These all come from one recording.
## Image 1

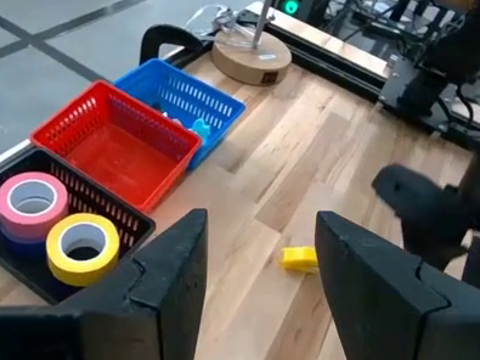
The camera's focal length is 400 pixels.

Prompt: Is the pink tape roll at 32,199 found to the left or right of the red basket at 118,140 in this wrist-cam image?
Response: left

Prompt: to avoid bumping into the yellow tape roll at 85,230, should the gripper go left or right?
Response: right

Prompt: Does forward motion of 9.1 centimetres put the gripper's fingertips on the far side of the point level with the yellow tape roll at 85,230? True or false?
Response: false

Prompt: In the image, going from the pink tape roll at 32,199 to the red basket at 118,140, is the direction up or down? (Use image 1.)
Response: up

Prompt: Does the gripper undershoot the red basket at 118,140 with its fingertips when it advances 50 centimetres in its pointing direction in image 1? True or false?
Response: false

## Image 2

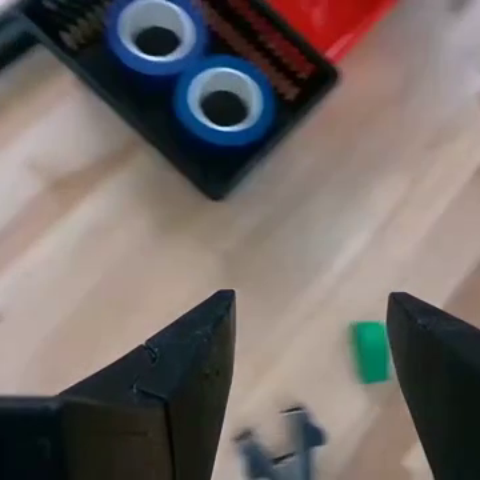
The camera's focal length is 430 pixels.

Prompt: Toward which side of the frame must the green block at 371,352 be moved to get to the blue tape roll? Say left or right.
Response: left

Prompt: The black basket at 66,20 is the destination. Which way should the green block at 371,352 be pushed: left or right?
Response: left

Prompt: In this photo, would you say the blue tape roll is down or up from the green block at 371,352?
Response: up

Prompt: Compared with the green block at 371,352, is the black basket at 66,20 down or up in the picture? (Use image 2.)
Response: up

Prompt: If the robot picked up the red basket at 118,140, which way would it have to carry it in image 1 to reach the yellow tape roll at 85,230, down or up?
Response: down

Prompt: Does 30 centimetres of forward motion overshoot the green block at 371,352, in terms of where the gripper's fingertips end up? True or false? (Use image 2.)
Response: true

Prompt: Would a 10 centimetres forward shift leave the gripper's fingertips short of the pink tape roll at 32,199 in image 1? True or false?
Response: true

